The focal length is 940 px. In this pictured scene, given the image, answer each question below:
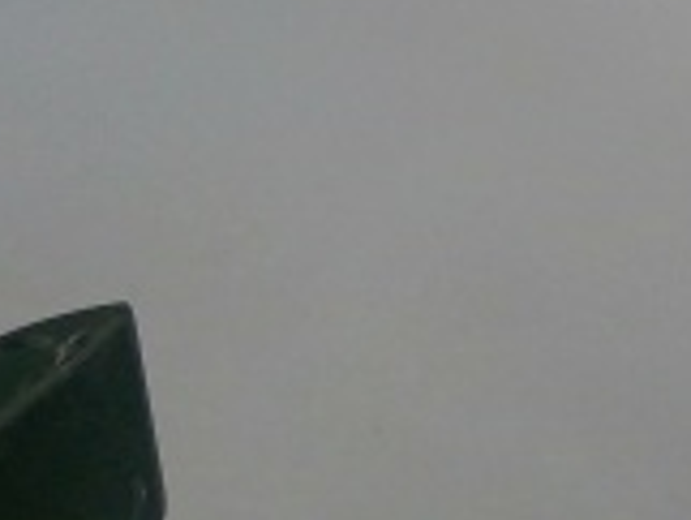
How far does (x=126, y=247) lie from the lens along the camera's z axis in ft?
0.925

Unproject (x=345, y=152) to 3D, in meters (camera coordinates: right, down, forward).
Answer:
(0.001, -0.033, 0.304)

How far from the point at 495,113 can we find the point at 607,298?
0.311 feet

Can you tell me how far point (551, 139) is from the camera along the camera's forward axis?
296 millimetres

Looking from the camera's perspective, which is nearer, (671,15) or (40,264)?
(40,264)

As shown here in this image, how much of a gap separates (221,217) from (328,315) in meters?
0.056

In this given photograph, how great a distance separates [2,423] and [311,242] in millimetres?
202

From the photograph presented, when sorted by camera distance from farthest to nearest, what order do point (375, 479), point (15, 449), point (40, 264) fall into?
point (40, 264) > point (375, 479) > point (15, 449)

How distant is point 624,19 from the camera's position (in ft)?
1.150

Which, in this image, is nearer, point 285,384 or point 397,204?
point 285,384

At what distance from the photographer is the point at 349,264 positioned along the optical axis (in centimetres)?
26.3

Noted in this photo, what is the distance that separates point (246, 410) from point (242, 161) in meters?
0.104

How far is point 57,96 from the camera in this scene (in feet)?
1.147

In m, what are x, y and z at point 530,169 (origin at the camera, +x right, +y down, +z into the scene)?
(0.057, -0.028, 0.285)

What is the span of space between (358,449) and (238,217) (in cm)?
9.7

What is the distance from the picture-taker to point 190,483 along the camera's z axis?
8.39 inches

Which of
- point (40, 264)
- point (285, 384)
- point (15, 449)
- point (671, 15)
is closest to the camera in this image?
point (15, 449)

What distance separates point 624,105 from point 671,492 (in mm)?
157

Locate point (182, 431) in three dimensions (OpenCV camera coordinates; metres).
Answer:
(-0.037, 0.040, 0.225)

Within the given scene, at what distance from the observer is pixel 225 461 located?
217 millimetres

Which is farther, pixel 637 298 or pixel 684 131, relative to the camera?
pixel 684 131

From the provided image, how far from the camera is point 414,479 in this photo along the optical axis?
0.670 ft

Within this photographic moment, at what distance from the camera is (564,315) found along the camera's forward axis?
23.5 cm
